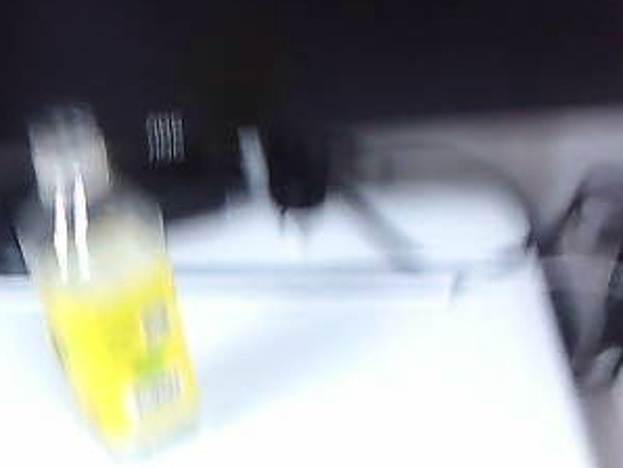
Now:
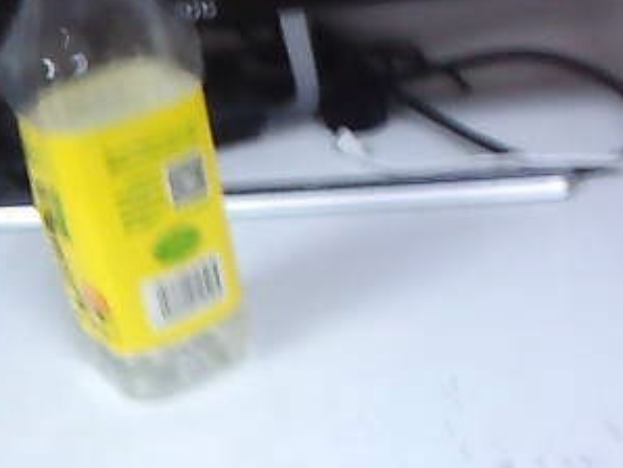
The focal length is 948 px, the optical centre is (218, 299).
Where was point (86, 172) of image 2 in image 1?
[83, 321]
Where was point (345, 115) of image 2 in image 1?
[292, 196]
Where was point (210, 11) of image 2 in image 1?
[177, 128]
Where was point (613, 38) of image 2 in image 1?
[510, 139]
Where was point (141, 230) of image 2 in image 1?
[122, 353]
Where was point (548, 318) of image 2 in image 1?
[419, 408]
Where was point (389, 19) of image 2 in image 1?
hidden
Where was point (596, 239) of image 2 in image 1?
[466, 337]
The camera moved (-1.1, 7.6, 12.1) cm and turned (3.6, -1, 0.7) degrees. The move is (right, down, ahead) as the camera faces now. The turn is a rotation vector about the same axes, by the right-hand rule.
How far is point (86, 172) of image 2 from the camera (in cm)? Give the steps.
Same point in image 1: (83, 321)
Lens distortion: small
With the camera's turn undone = (83, 321) rotated by (-3.6, 1, -0.7) degrees = (100, 382)
Shift in y = 382 - 172 = 210 px
Pixels from centre = 382 - 299 = 83 px
Depth = (focal length · move down - pixels from centre · move ahead) / shift = (948 · 7.6 - 83 · 12.1) / 210 = (7204.8 - 1004.3) / 210 = 6200.5 / 210 = 29.5 cm
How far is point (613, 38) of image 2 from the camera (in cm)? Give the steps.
Same point in image 1: (510, 139)
Lens distortion: small
With the camera's turn undone = (510, 139) rotated by (-3.6, 1, -0.7) degrees = (524, 195)
Shift in y = 195 - 38 = 157 px
Pixels from centre = 195 - 299 = -104 px
Depth = (focal length · move down - pixels from centre · move ahead) / shift = (948 · 7.6 - (-104) · 12.1) / 157 = (7204.8 - (-1258.4)) / 157 = 8463.2 / 157 = 53.9 cm
